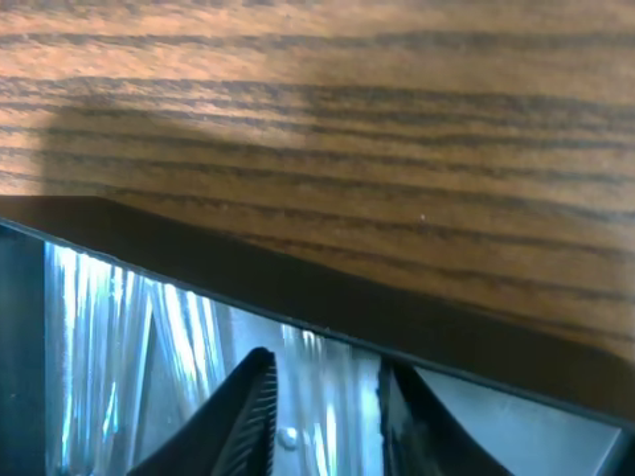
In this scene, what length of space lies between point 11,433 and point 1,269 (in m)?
0.057

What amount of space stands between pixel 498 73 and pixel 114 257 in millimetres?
91

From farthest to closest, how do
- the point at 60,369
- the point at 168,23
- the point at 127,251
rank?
the point at 60,369, the point at 168,23, the point at 127,251

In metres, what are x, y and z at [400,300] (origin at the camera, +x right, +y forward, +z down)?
(0.020, 0.102, 0.015)

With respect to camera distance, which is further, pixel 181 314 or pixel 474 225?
pixel 181 314

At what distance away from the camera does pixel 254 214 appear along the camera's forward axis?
0.390ft

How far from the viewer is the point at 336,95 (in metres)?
0.107

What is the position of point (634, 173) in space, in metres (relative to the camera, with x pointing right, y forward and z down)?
(0.071, 0.096, -0.014)

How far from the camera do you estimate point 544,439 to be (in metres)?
0.109

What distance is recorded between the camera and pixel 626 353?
4.06 inches

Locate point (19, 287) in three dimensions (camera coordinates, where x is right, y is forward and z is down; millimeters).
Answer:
(-89, 129, 15)

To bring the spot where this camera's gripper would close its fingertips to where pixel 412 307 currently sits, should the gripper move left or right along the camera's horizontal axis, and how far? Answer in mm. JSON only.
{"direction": "right", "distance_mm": 20}

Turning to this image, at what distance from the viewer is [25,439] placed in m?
0.144

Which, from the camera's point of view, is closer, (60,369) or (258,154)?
(258,154)

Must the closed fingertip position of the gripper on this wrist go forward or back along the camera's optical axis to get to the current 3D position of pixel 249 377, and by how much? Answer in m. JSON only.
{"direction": "back", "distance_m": 0.018}

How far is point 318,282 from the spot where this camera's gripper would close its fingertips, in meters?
0.021

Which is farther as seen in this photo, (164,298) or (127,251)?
(164,298)

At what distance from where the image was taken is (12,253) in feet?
0.407

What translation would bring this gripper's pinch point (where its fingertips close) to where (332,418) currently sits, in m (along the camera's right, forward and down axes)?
(0.002, 0.025, 0.021)

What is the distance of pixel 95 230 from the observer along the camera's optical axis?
0.095m

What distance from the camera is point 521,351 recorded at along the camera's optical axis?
0.088 meters

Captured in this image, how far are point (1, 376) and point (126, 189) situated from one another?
0.069 meters

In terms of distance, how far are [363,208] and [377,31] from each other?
0.139 feet

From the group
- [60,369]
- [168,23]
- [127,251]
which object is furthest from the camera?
[60,369]

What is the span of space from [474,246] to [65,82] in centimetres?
12.2

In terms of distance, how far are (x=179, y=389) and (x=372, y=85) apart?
104mm

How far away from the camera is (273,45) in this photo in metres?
0.108
